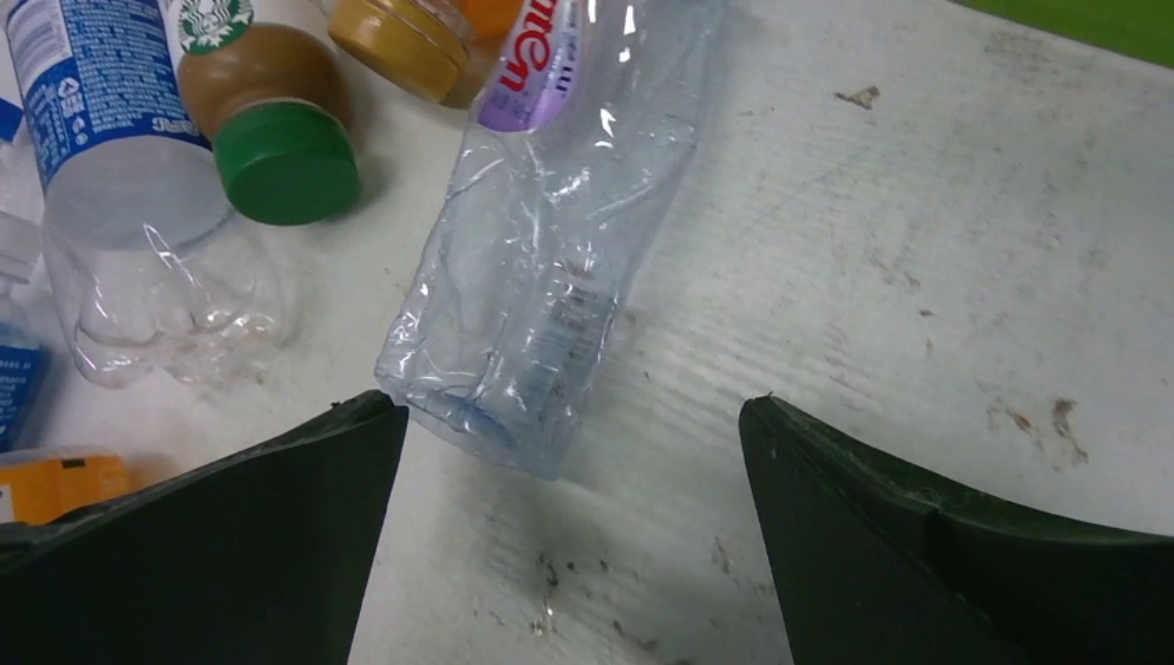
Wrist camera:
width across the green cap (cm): 4
